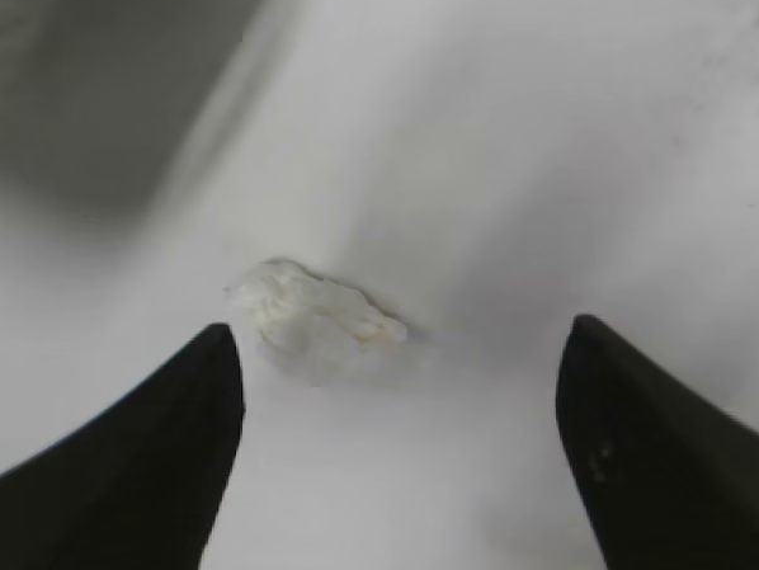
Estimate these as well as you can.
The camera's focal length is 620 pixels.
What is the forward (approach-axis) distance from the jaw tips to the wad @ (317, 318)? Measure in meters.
0.089 m in the pointing direction.
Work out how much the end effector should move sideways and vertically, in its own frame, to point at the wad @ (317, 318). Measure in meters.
Move the gripper 0.028 m left and 0.041 m down.
